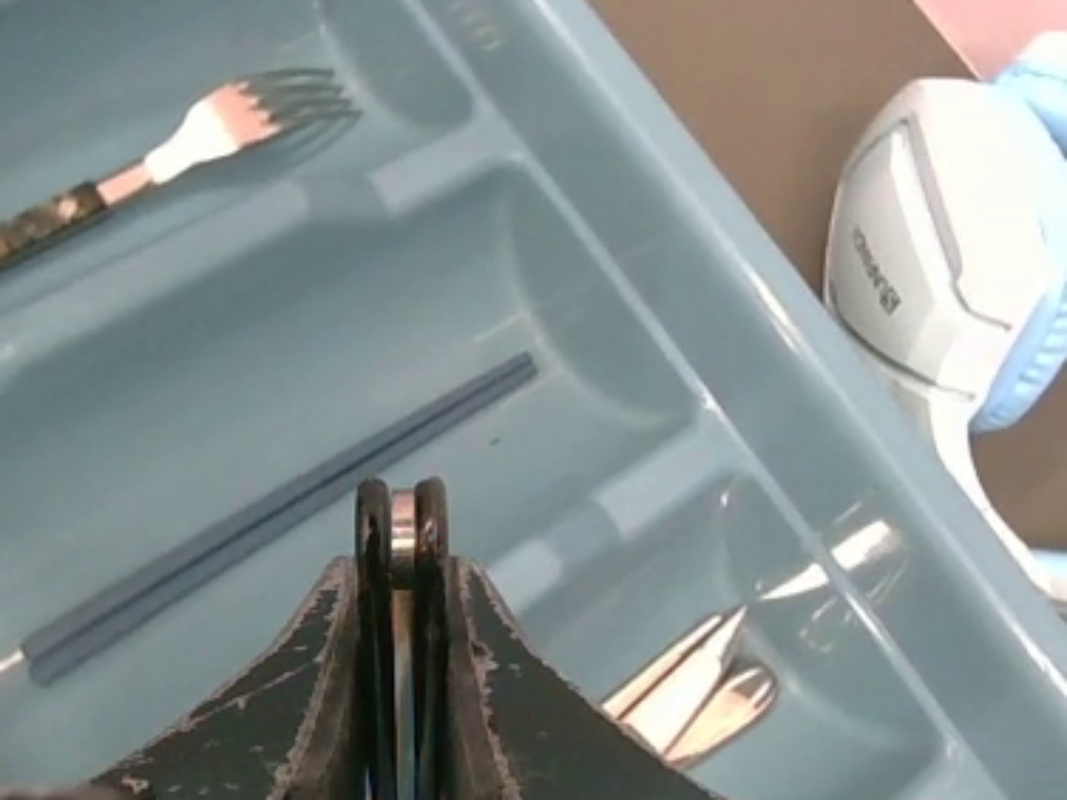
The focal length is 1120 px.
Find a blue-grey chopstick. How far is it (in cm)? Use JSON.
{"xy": [282, 520], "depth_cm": 34.9}
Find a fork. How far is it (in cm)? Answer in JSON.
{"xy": [55, 231], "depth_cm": 35.5}
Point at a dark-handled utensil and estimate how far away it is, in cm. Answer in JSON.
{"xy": [401, 529], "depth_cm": 12.8}
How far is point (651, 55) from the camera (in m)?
0.445
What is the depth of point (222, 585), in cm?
34.0
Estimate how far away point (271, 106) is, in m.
0.385
